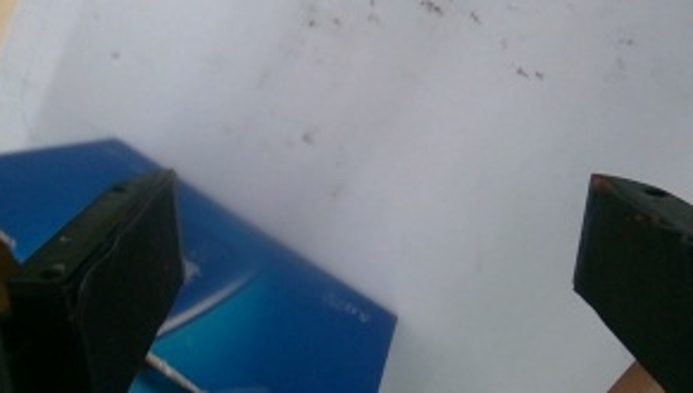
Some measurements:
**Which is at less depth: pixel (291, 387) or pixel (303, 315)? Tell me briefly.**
Pixel (291, 387) is nearer the lens.

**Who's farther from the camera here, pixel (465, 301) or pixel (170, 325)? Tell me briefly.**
Farther: pixel (465, 301)

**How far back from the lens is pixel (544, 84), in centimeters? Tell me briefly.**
Somewhere near 33.2 centimetres.

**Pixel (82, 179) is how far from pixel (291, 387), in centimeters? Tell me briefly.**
The distance is about 17.8 centimetres.

